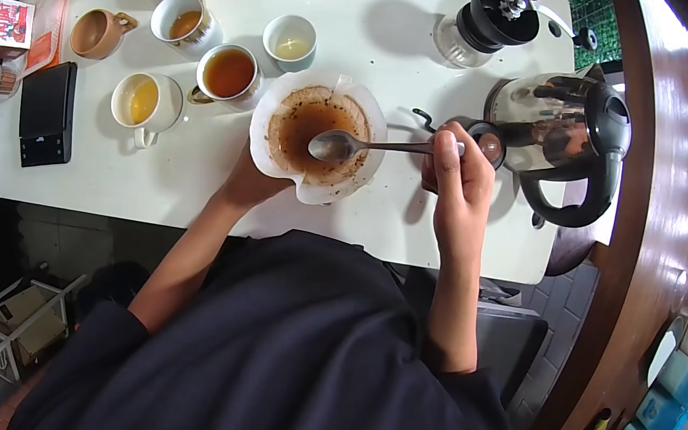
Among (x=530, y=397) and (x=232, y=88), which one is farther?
(x=530, y=397)

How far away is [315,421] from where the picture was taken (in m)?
0.174

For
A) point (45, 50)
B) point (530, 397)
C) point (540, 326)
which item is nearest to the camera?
point (45, 50)

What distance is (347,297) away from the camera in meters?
0.310

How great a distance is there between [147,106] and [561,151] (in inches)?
24.32

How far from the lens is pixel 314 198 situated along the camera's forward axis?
288 mm

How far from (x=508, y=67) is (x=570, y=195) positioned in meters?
0.252

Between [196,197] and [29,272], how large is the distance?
69.58 inches

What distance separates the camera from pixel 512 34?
1.016ft

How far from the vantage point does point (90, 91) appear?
408 millimetres

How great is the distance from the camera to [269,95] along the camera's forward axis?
27.1 centimetres

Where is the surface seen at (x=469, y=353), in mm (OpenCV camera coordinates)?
(160, 163, 359)

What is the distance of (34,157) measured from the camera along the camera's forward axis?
38.6 cm

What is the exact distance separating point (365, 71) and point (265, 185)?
0.770 ft

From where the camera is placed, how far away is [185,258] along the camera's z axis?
0.345 m

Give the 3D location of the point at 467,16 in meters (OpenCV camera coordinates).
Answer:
(0.169, -0.256, 0.349)

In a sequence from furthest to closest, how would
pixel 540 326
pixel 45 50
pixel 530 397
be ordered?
1. pixel 530 397
2. pixel 540 326
3. pixel 45 50

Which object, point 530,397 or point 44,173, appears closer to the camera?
point 44,173

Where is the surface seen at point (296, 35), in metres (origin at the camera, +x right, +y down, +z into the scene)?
(-0.057, -0.252, 0.409)

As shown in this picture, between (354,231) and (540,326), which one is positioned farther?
(540,326)

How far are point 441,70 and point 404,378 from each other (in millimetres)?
428

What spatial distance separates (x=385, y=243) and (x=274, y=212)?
0.553 ft

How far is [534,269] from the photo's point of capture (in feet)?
1.735
